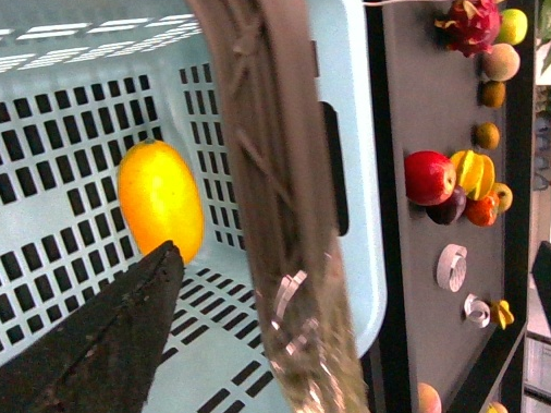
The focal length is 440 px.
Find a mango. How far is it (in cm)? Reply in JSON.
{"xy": [160, 201], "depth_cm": 32.8}
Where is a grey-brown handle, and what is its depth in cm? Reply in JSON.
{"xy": [258, 123], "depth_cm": 7.1}
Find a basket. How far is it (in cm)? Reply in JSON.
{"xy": [62, 69], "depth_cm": 32.0}
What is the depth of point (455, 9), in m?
0.780
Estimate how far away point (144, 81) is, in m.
0.373
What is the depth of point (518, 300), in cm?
8.8
